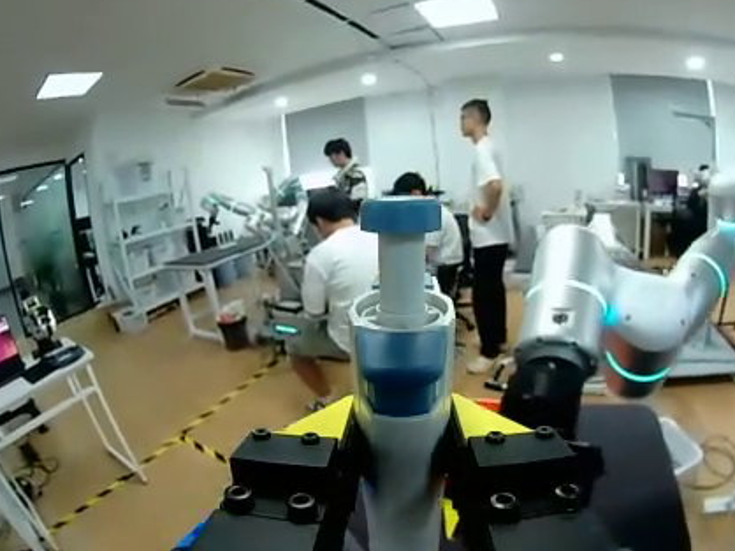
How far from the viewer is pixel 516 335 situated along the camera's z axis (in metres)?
2.680

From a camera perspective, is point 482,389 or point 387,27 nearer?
point 482,389

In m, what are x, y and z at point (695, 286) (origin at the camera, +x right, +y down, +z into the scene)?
(0.465, 0.022, 0.381)

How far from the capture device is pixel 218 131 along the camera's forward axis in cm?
525.3

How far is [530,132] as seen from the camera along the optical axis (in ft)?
14.789

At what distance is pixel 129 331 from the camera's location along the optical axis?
3566mm

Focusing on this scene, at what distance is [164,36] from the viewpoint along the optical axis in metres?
2.131

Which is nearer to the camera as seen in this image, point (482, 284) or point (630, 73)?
point (482, 284)

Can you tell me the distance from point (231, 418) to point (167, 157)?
13.045 feet

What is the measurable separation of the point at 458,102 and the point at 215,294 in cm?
408.3

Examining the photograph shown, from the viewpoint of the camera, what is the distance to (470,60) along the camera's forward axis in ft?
12.186

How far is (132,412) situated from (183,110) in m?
4.297

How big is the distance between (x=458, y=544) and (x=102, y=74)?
12.793 feet

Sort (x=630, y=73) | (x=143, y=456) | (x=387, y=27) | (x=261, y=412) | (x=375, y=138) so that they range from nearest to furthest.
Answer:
1. (x=143, y=456)
2. (x=261, y=412)
3. (x=387, y=27)
4. (x=630, y=73)
5. (x=375, y=138)

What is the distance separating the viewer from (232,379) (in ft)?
8.366

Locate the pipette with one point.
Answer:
[400, 349]

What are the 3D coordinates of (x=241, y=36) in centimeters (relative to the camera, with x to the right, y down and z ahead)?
(-110.4, -197.8, 254.1)

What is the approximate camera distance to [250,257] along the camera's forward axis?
5.498 metres
